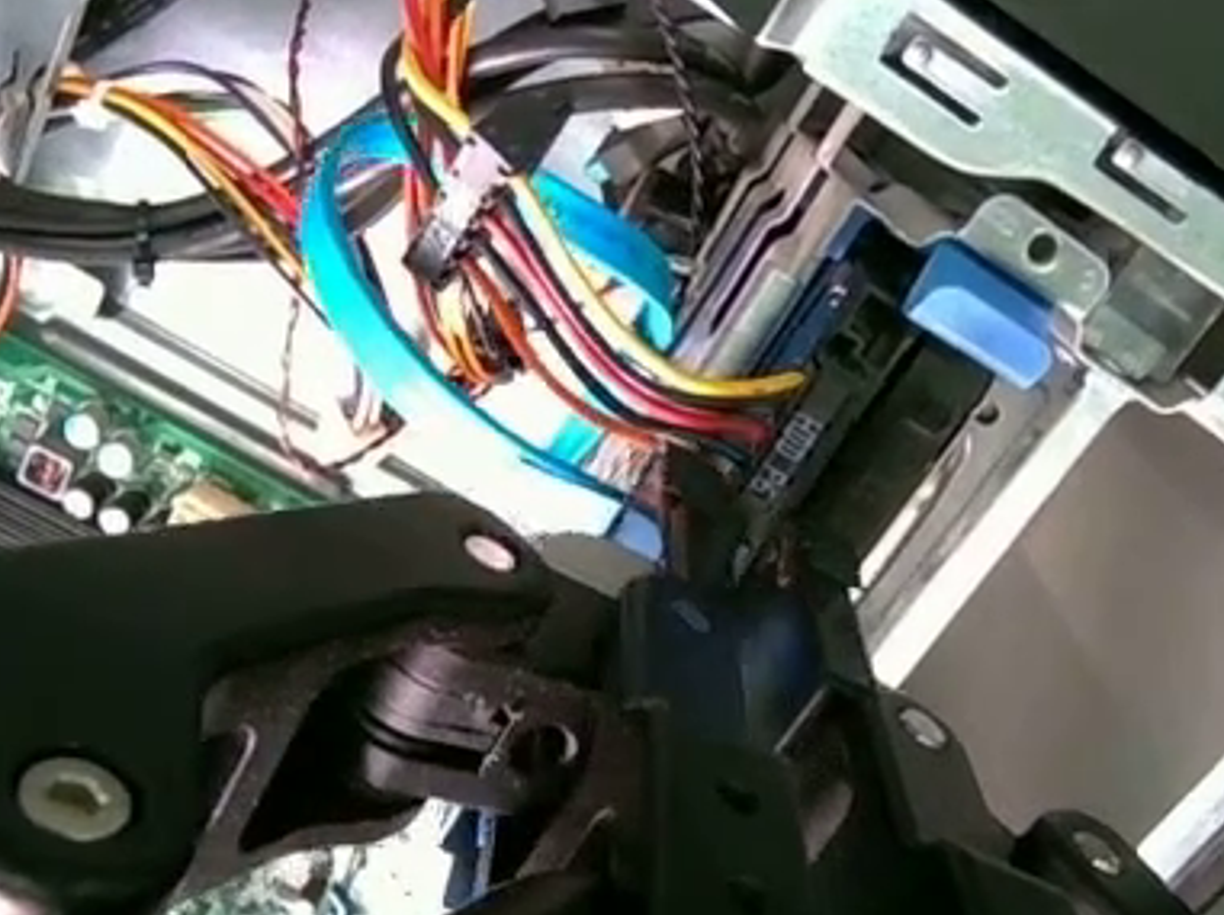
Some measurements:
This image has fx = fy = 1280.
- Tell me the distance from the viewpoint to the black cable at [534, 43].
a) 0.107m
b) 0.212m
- b)
